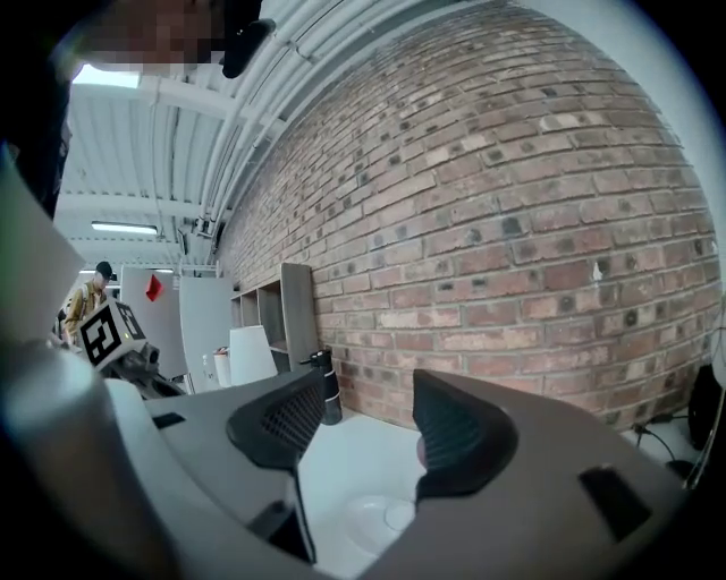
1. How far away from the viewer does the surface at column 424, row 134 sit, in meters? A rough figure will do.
It's about 0.38 m away.
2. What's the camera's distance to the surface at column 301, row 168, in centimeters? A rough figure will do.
Depth: 78 cm.
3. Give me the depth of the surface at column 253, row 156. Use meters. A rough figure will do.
Estimated at 1.21 m.
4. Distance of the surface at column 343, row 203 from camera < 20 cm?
nope
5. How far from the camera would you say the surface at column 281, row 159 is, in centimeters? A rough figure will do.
Roughly 97 cm from the viewpoint.
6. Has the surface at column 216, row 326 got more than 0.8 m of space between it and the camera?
yep
